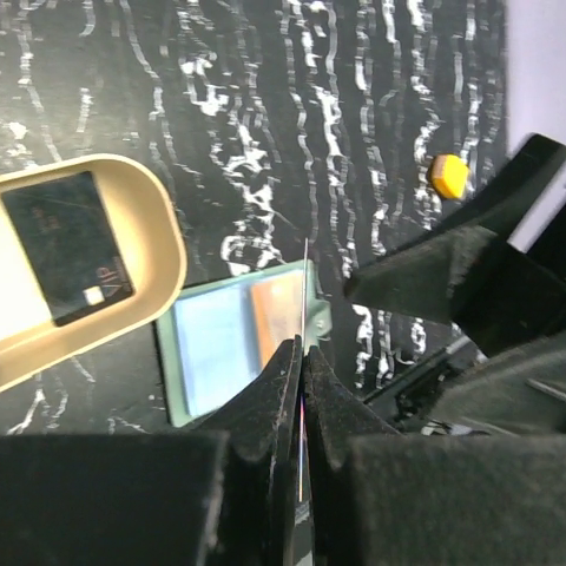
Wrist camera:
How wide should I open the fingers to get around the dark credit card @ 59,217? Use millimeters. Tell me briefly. Best guess: 51 mm.
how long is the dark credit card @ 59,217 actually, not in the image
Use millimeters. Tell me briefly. That's around 83 mm.
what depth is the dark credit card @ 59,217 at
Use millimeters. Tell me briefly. It's about 275 mm away.
